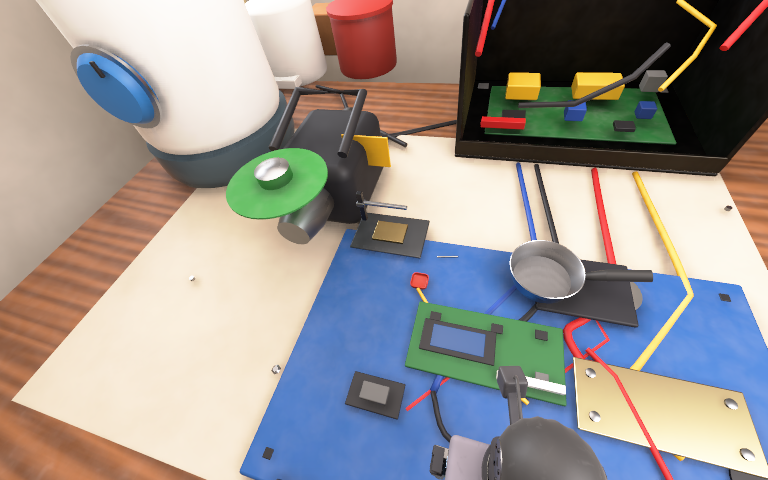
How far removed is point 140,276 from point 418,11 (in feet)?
6.097

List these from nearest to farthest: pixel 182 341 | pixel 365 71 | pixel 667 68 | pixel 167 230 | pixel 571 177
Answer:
1. pixel 182 341
2. pixel 571 177
3. pixel 167 230
4. pixel 667 68
5. pixel 365 71

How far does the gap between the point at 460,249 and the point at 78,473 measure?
868mm

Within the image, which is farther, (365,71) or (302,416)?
(365,71)

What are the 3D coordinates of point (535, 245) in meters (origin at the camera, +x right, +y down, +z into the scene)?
(0.326, 0.012, 0.697)

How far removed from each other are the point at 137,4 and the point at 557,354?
1.110m

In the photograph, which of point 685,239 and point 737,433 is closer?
point 737,433

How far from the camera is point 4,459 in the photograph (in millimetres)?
626

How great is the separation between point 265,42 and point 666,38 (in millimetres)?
1412

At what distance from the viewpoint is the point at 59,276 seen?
0.907 meters

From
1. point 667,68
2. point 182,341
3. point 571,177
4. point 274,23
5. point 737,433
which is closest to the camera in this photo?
point 737,433

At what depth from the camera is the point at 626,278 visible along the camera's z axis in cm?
59.6

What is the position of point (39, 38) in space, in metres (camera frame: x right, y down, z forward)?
(-1.521, -0.890, 1.429)

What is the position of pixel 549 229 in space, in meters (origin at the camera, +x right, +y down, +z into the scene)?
(0.401, -0.025, 0.785)

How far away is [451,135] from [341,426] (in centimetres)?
91.4

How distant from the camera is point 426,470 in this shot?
1.699 feet

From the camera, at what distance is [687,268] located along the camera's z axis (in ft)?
2.296

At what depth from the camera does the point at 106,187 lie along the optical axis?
177.1 cm

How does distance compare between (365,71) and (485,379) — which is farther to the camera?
(365,71)

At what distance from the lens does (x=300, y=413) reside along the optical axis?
592mm

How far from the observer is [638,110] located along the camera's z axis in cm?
94.1

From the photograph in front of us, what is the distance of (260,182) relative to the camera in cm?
62.8

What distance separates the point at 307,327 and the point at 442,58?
1875 millimetres
